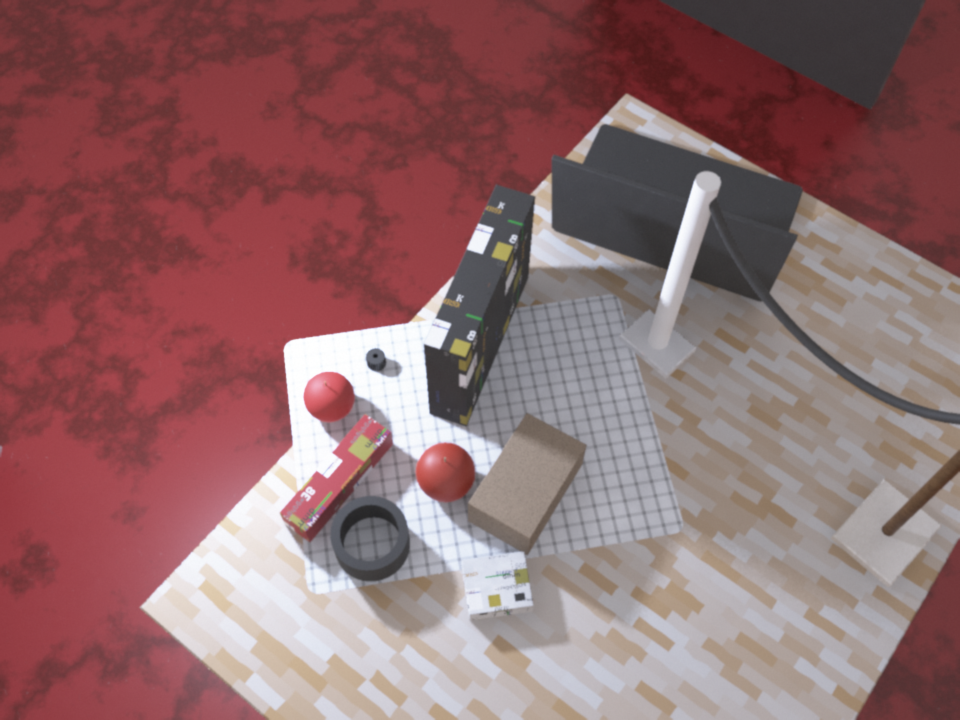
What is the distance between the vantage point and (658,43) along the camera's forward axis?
267.5 cm

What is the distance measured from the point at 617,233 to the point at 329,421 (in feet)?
1.673

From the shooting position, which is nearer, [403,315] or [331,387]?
[331,387]

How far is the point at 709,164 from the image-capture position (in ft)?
5.508

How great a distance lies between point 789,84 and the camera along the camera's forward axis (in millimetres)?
2608

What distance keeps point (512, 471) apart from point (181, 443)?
3.291 ft

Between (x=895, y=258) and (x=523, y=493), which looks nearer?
(x=523, y=493)

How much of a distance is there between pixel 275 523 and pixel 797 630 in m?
0.696

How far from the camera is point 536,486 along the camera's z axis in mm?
1343

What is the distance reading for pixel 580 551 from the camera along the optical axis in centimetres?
137.2

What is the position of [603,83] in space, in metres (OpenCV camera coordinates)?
(0.312, -0.698, 2.605)

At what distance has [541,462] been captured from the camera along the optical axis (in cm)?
136.0

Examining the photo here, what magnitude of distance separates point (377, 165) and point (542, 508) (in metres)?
1.358

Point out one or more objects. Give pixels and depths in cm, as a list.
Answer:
- box (497, 586): 131.9 cm

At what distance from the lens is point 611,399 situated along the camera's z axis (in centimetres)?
148.2

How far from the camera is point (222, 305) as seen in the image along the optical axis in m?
2.276

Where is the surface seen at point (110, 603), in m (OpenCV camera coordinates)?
(-0.698, 0.460, 1.952)

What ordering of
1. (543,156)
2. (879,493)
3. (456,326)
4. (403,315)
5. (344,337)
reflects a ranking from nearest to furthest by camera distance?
(456,326), (879,493), (344,337), (403,315), (543,156)
